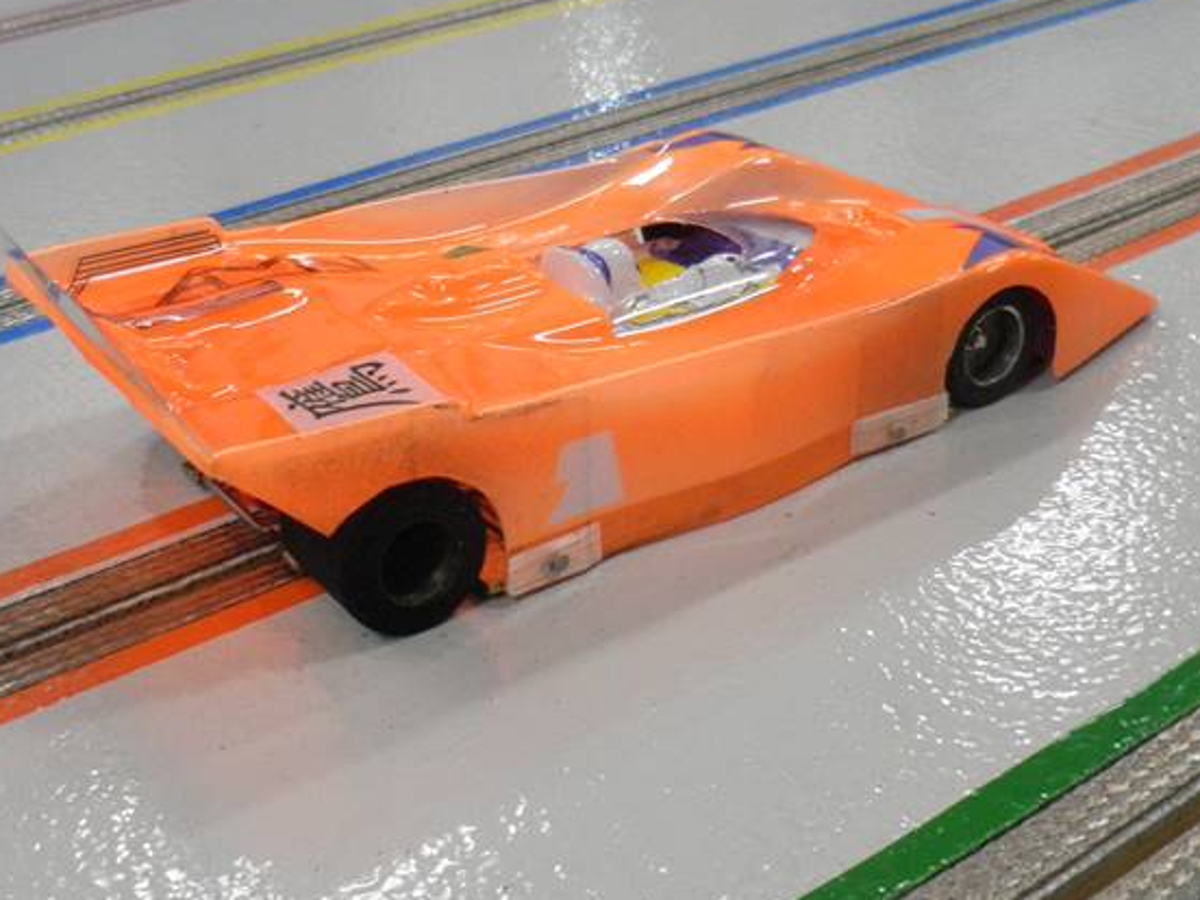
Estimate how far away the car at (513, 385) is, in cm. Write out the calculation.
Edge pixels: (179, 458), (1142, 291)
Actual size: about 15.7 cm
Apparent size = sqrt((1142 - 179)^2 + (458 - 291)^2) = 977 px
Focal length: about 1800 px
Depth = focal length * actual size / apparent size = 1800 * 15.7 / 977 = 28.9 cm
